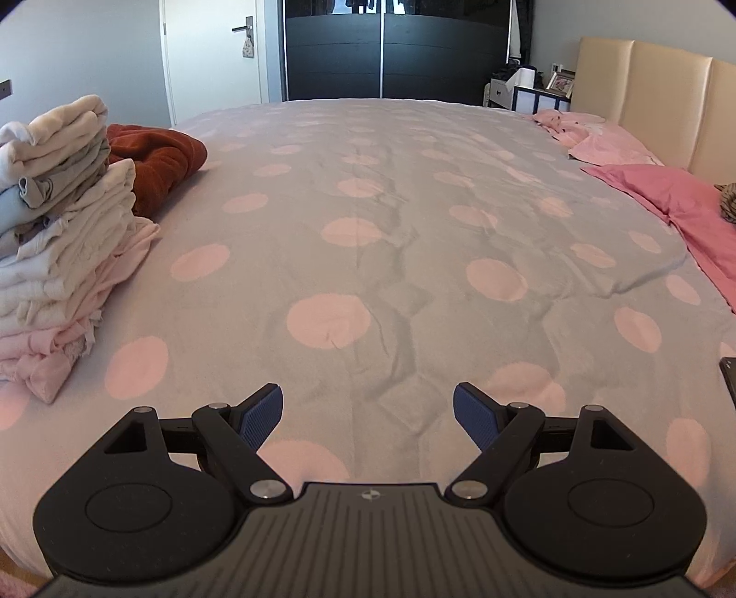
Operator: How far back is the surface at (106, 153) relative to the surface at (450, 477), as seen by the camera? Write numbers in words.
Robot: Eight centimetres.
Operator: What's the camera's distance to the surface at (274, 49)? Write numbers in words.
Robot: One hundred eighty-six centimetres.
Operator: Which one is closer to the lens, the surface at (482, 279) or the surface at (446, 388), in this image?
Robot: The surface at (446, 388).
Operator: Between the surface at (454, 86) and the surface at (296, 290), which is at greater depth?
Robot: The surface at (454, 86).
Operator: Estimate, in the real 3D scene, the distance from the surface at (450, 477) to the surface at (274, 49). Write numbers in words.
Robot: Two hundred sixty-five centimetres.
Operator: If I drew a straight line from the surface at (454, 86) to the surface at (446, 388), how long would it be? Write numbers in words.
Robot: Two hundred fifty-one centimetres.
